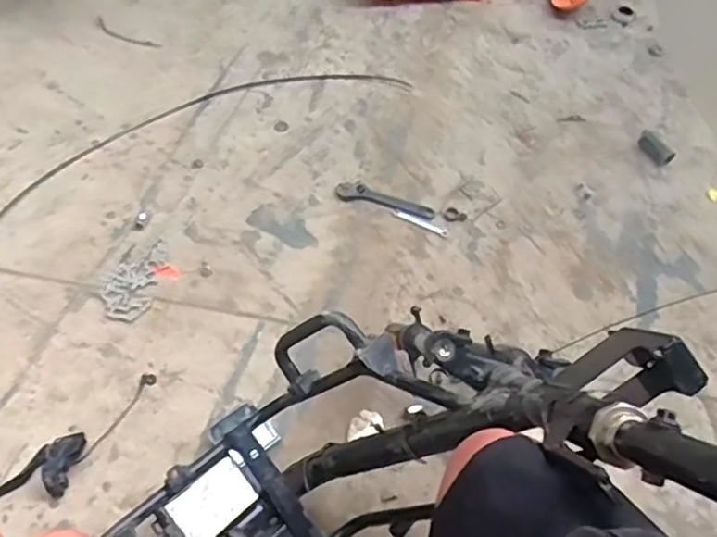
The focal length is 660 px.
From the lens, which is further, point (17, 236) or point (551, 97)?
point (551, 97)

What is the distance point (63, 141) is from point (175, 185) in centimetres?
27.8

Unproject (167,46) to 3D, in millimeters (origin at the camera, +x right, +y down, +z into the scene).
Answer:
(-437, -506, 1500)

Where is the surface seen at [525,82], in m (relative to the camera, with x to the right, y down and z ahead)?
(0.371, -0.412, 1.459)

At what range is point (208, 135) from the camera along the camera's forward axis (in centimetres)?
135.5

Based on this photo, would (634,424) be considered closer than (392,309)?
Yes

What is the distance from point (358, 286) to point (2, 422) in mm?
608

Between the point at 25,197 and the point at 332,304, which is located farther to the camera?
the point at 25,197

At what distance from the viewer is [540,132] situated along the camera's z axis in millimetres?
1377

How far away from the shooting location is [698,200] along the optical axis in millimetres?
1274

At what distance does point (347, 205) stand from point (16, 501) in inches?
28.83

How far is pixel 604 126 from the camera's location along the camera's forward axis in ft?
4.520

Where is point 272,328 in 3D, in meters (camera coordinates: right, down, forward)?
(-0.146, 0.102, 1.120)

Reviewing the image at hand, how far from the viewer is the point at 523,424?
609 mm

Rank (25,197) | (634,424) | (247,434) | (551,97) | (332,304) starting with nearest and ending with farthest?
(634,424), (247,434), (332,304), (25,197), (551,97)

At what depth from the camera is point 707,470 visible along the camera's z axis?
0.361 metres

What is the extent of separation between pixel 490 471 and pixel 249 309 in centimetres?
74.4

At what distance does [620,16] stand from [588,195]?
0.555 meters

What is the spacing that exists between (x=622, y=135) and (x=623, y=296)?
0.391m

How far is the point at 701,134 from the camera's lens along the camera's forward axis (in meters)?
1.368

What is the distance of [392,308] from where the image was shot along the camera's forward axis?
1140 mm

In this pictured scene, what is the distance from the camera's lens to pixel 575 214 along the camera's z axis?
4.205 feet

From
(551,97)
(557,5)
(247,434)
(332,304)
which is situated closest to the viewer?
(247,434)
